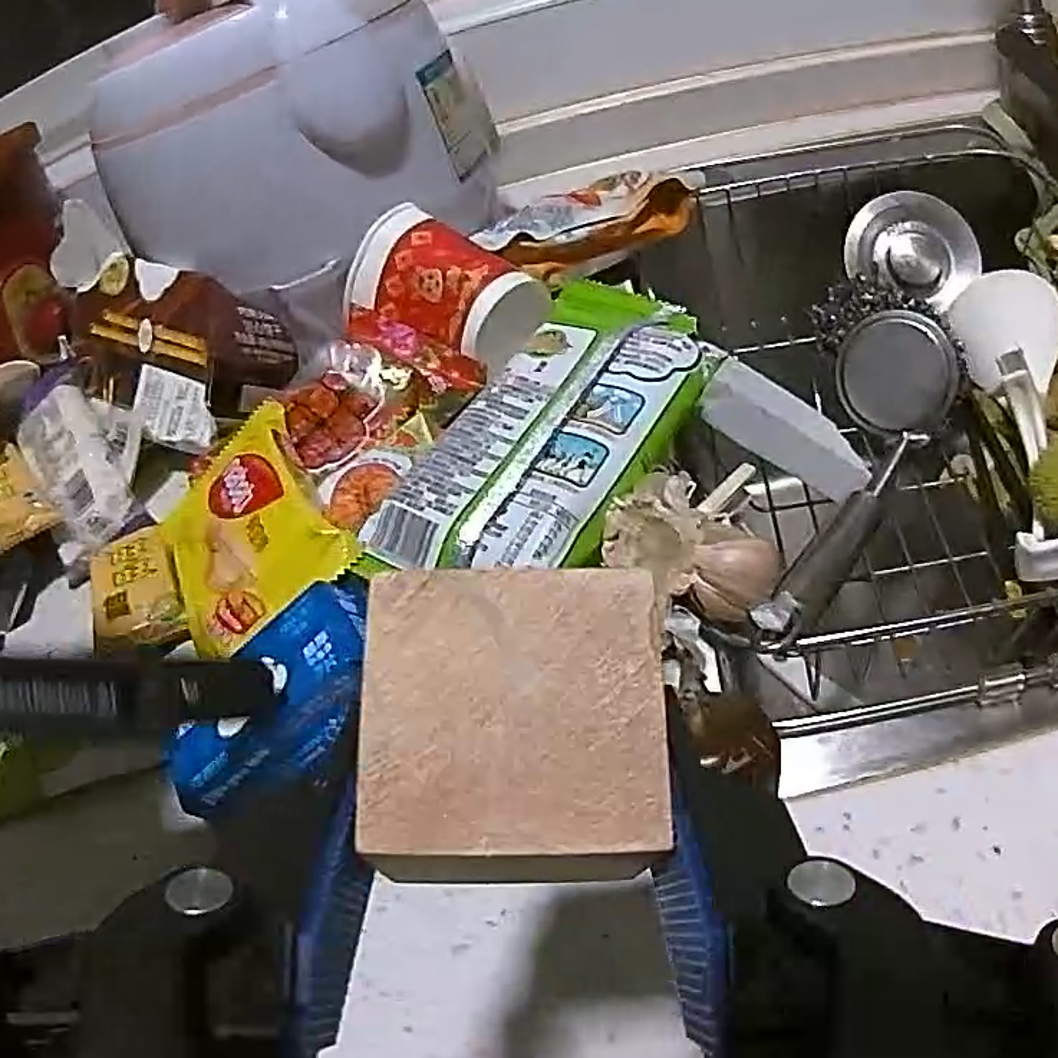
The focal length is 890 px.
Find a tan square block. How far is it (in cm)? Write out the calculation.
Pixel: (508, 686)
Opposite edges: (361, 724), (665, 724)
Size in pixels = 665 − 361 = 304 px
True size ≈ 3.4 cm
Depth = focal length × true size ÷ size in pixels = 890 × 3.4 ÷ 304 = 10.0 cm
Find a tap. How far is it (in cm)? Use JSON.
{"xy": [1051, 104], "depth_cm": 40.2}
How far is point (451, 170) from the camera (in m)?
0.426
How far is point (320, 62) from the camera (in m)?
0.357
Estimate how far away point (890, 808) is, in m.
0.205
